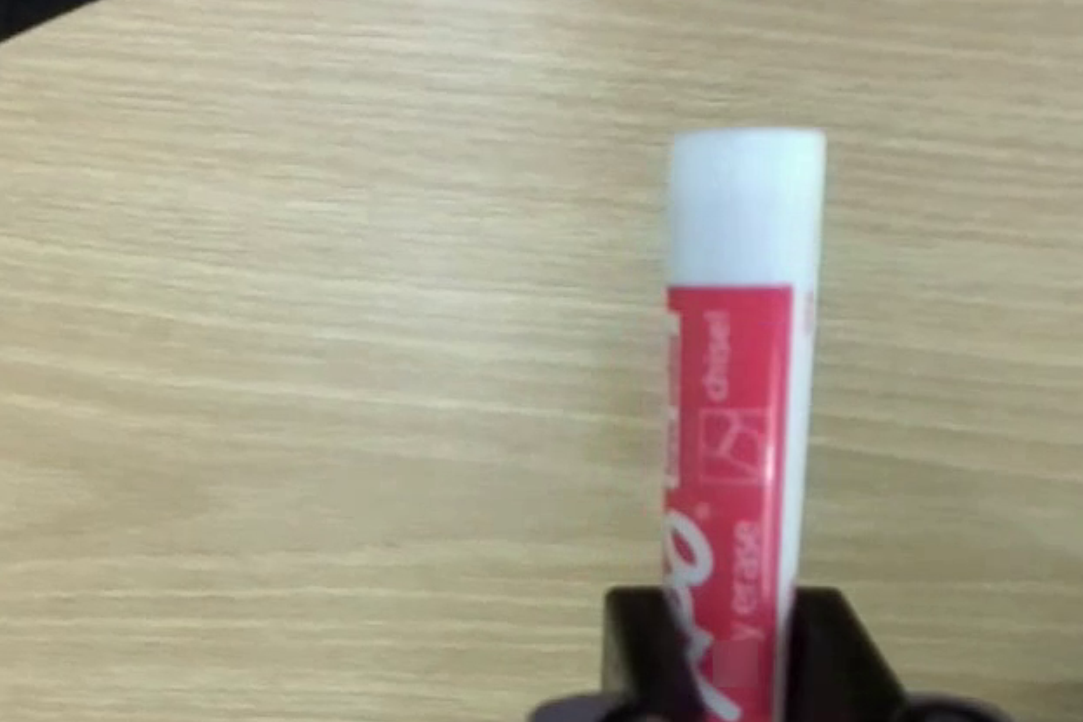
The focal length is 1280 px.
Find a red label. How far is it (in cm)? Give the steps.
Pixel: (730, 350)
Opposite edges: (664, 540), (780, 542)
Size in the image = sqrt((780 - 664)^2 + (542 - 540)^2) = 116 px
Actual size ≈ 1.4 cm
Distance from the camera = focal length * actual size / size in the image = 1280 * 1.4 / 116 = 15.4 cm
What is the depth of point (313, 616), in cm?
37.8
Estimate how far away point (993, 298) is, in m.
0.374
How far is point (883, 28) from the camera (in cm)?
37.0
